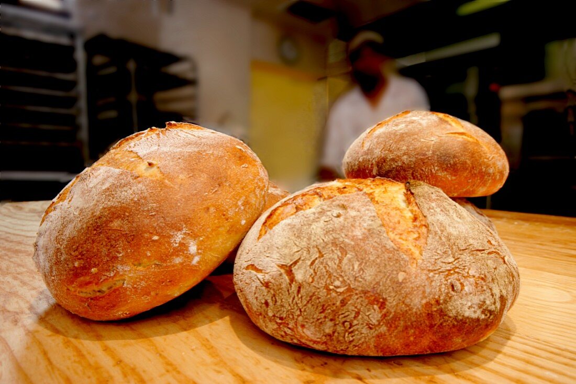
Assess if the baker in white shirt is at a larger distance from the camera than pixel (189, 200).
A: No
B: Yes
B
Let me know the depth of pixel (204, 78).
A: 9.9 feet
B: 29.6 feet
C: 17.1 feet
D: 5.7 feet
D
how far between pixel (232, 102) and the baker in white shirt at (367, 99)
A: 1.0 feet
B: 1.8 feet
B
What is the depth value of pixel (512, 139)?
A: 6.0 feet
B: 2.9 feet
A
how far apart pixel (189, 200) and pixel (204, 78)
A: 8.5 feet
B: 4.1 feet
B
